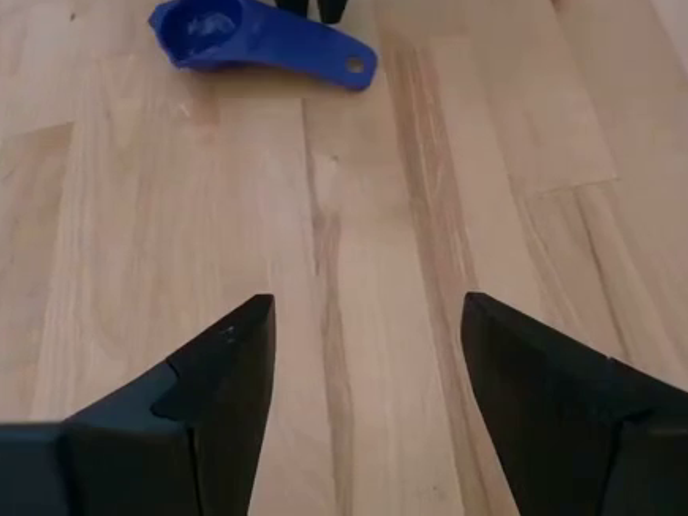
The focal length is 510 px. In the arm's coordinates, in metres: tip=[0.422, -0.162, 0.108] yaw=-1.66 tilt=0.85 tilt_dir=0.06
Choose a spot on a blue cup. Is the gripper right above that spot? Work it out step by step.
Blue cup: pixel (257, 34)
Spot straight below the gripper: (393, 408)
Gap right in the picture: about -0.057 m
Gap up in the picture: about 0.183 m
Picture right, in the arm's axes = (cos(yaw), sin(yaw)) = (cos(-1.66), sin(-1.66)) = (-0.089, -0.996)
Picture up, in the arm's axes = (-sin(yaw), cos(yaw)) = (0.996, -0.089)
Move = gap right * picture right + gap up * picture up = -0.057 * (-0.089, -0.996) + 0.183 * (0.996, -0.089) = (0.187, 0.040) m
Goal = tip + move = (0.422, -0.162) + (0.187, 0.040) = (0.609, -0.122) m
Distance to move = sqrt(0.187^2 + 0.040^2) = 0.191 m
Lined up (within 0.02 m)? 0.191 >= 0.02, so no
